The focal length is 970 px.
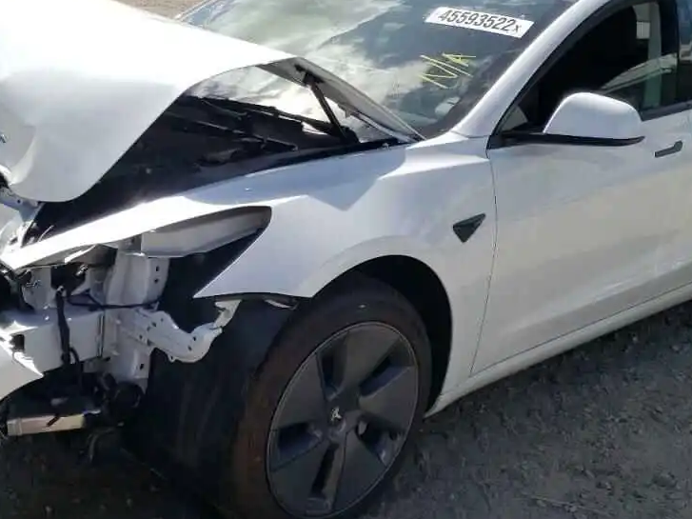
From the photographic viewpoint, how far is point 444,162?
2902 millimetres

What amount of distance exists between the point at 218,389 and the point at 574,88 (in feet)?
5.84

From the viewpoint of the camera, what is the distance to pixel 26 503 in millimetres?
2890

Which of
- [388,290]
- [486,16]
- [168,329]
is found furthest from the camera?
[486,16]

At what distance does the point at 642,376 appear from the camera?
4.22 metres

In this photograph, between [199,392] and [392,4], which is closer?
[199,392]

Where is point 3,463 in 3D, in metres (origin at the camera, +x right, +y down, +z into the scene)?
(-1.11, 0.66, 3.07)

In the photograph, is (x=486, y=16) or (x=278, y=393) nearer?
(x=278, y=393)

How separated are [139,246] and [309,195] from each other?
0.49m

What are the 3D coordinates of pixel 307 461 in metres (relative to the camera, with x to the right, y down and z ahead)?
(-0.11, 0.56, 2.70)

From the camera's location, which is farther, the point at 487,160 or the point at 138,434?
the point at 487,160

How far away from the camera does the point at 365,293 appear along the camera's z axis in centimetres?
266

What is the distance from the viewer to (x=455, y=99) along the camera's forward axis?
314cm

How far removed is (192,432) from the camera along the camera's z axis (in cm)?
246

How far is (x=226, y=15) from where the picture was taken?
13.0ft

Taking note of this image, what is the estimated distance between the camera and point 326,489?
2.79 meters

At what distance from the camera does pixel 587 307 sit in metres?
3.56

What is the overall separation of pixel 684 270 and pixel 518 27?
54.3 inches

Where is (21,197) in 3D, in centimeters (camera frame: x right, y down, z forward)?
(-88, -17, 256)

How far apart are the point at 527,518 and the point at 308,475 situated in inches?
32.8

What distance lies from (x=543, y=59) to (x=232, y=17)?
1336mm

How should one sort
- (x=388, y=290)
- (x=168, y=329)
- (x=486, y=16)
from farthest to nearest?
(x=486, y=16)
(x=388, y=290)
(x=168, y=329)

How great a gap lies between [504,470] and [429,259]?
3.23ft
